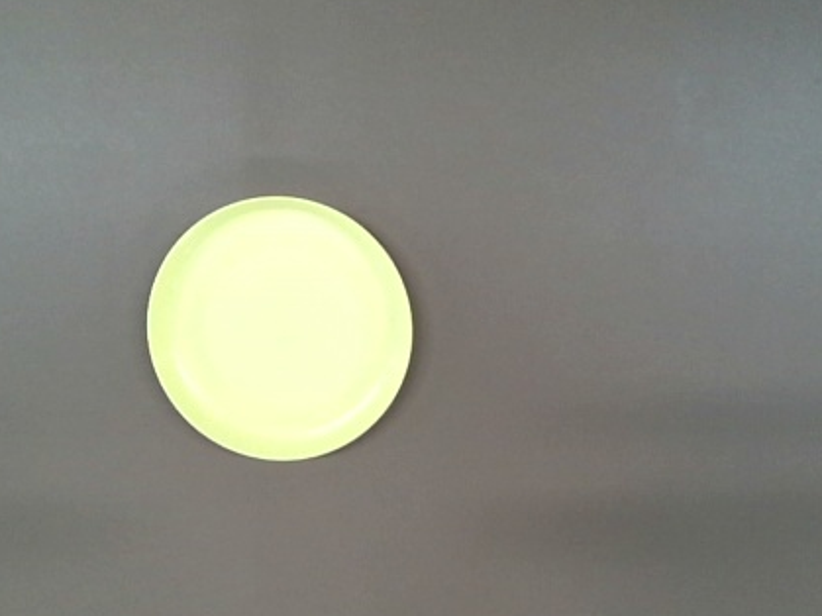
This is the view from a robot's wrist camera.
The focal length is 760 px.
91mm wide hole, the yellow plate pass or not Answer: No.
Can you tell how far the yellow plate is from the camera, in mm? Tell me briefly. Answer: 541mm, roughly.
